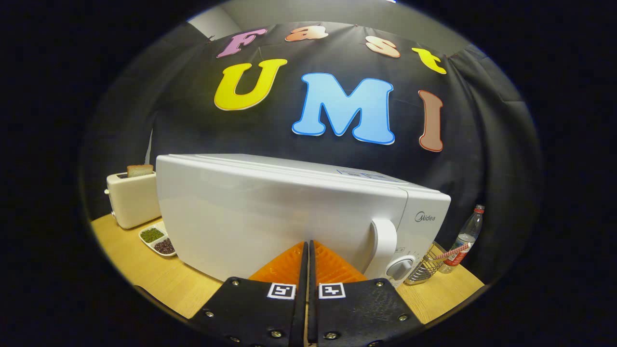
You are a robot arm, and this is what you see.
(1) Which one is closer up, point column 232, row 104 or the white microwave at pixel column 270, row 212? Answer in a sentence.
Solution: That's the white microwave at pixel column 270, row 212.
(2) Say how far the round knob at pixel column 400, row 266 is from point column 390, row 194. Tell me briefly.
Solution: Best guess: 11.4cm.
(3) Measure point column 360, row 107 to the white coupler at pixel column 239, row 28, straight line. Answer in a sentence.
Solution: I'd need a view that shows the white coupler, and this one doesn't.
